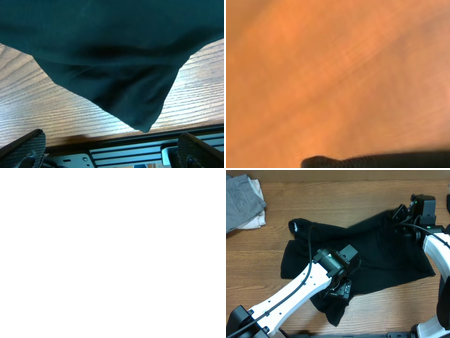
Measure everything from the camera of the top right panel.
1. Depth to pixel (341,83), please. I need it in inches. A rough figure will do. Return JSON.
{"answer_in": 12}
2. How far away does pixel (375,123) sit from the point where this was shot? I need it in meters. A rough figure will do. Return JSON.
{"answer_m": 0.28}
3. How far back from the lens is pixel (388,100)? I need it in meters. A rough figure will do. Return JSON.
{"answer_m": 0.27}
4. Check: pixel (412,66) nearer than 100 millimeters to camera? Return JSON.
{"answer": false}
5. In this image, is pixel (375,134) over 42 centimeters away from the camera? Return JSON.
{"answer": false}
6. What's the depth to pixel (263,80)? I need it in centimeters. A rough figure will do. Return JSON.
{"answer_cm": 40}
